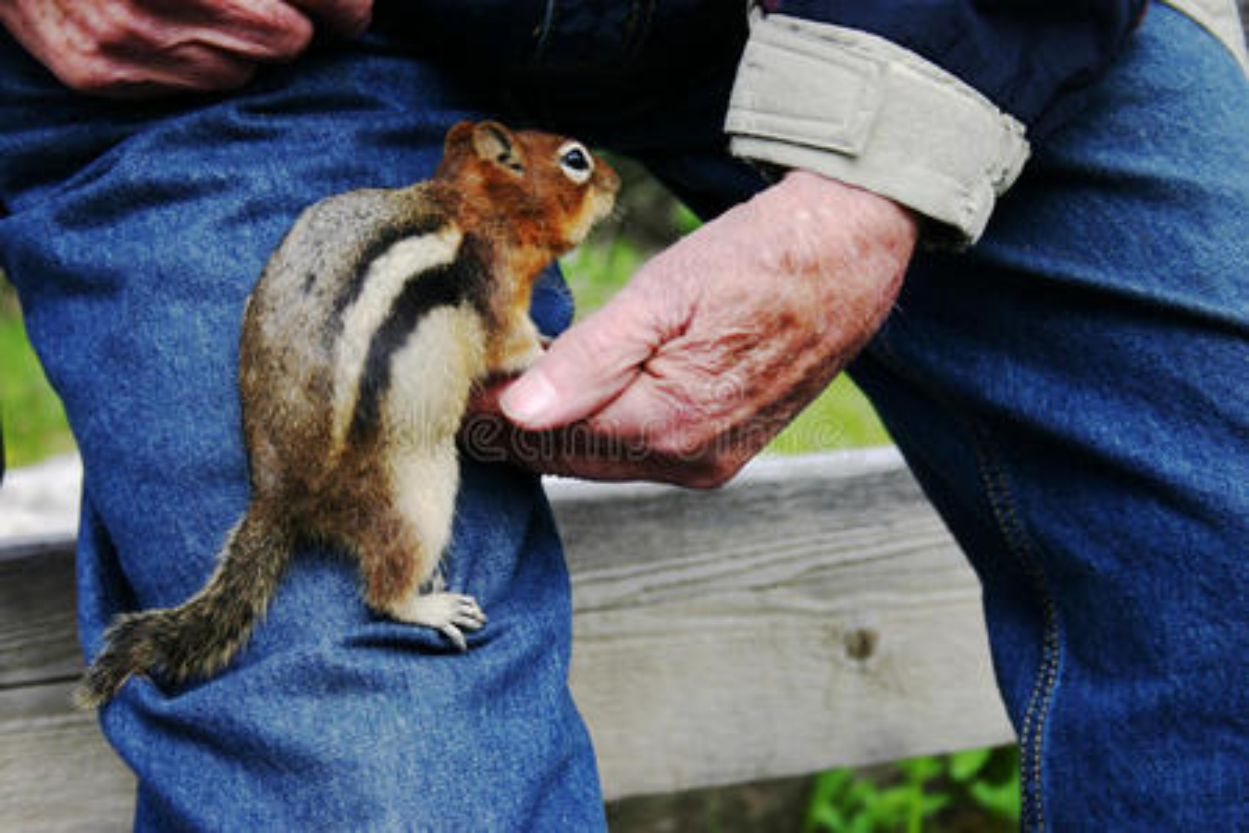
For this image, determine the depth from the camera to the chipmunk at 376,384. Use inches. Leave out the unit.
22.6
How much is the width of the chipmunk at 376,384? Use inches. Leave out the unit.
2.9
